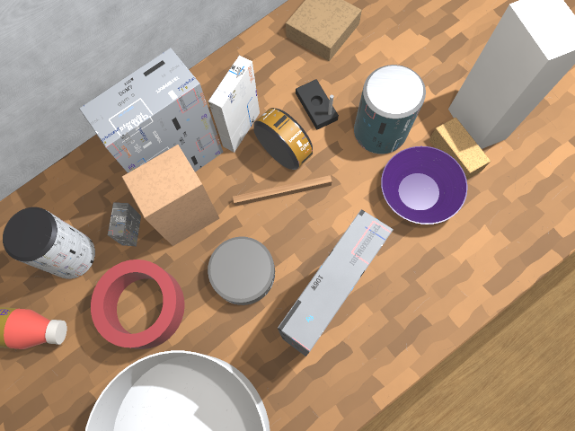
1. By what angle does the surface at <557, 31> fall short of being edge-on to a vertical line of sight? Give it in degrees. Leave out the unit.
90
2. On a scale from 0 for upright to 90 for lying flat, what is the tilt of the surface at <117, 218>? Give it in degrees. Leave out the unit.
90
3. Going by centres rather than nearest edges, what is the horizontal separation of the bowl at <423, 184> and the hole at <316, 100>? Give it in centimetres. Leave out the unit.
19.1
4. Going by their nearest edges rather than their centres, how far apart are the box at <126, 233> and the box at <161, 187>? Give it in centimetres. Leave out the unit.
1.8
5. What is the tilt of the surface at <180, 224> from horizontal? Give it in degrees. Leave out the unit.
90
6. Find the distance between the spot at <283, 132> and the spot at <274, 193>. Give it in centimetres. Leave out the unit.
9.1
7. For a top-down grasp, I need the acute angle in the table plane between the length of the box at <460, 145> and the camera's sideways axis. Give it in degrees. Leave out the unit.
60
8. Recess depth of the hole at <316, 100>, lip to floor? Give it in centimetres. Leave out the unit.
0.9
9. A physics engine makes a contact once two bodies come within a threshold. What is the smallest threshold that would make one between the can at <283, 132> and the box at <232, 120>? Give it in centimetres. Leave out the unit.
1.8
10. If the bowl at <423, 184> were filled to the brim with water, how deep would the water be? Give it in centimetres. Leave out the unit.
2.8
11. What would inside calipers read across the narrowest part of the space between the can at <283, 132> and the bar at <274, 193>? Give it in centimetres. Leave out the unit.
1.8
